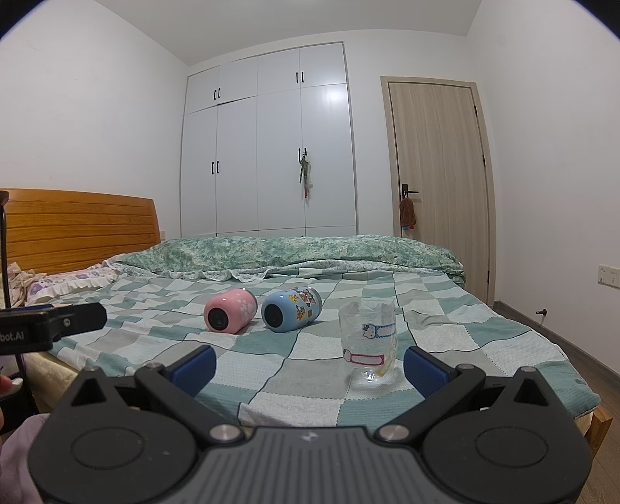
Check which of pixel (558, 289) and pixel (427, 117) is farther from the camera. Pixel (427, 117)
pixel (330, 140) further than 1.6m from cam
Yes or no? Yes
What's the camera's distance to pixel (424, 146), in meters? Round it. 2.1m
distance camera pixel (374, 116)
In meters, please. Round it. 2.1m
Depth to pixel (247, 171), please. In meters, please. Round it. 2.4m
